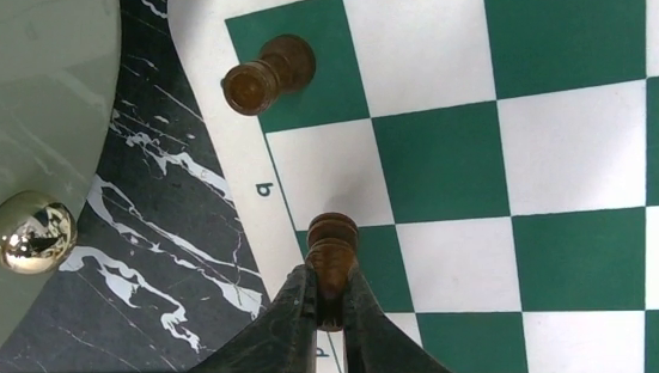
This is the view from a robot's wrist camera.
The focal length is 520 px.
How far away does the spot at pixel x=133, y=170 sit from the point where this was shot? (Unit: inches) Its depth is about 7.8 in.
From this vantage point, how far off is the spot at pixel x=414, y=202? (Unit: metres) 0.166 m.
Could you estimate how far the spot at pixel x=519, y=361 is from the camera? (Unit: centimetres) It's 18.1 cm away.
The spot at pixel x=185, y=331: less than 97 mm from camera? no
